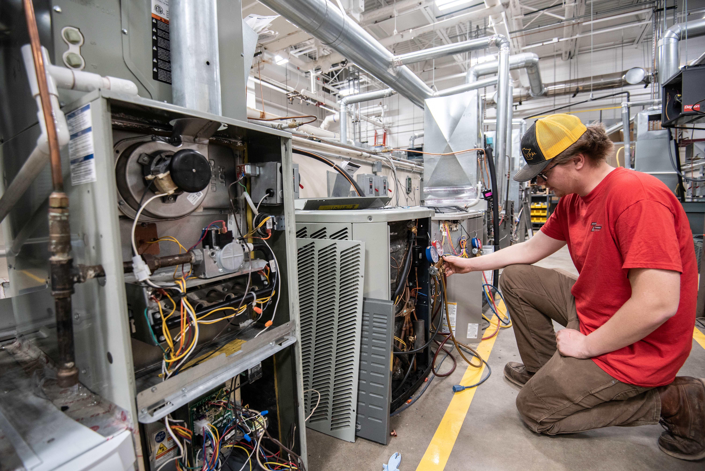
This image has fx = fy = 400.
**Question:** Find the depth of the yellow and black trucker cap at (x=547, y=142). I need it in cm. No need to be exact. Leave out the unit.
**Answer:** 121

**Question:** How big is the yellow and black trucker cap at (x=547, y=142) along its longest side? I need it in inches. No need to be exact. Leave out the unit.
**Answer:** 10

